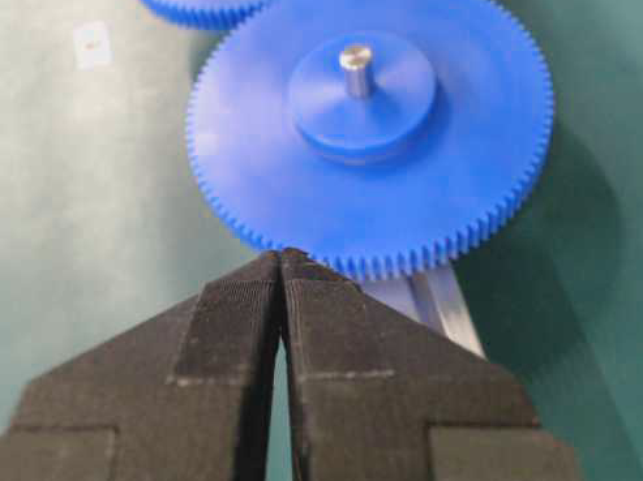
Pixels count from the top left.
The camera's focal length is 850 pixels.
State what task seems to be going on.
The gripper seems to be assembling or handling gears on a metal mount.
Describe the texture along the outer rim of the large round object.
Evenly spaced small teeth
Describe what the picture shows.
A large blue gear sits on a metal pin above a green surface, with part of another blue gear at the top edge and dark gripper fingers in the foreground.
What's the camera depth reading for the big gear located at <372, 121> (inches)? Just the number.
12.9
